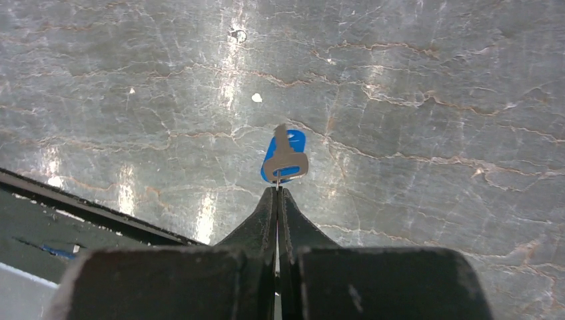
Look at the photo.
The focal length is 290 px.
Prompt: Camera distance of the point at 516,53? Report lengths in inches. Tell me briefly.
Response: The estimated depth of the point at 516,53 from the camera is 6.3 in.

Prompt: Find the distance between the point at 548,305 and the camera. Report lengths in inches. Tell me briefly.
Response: The estimated depth of the point at 548,305 from the camera is 8.8 in.

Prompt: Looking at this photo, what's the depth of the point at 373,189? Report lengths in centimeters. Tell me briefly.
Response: From the viewpoint of this photo, the point at 373,189 is 21.1 cm away.

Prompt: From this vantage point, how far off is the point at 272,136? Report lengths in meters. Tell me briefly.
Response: In camera coordinates, the point at 272,136 has a depth of 0.209 m.

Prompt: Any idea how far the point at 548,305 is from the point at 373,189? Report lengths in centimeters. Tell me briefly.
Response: The point at 548,305 and the point at 373,189 sit about 16.9 cm from each other.

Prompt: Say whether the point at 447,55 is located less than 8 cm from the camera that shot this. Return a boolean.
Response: false

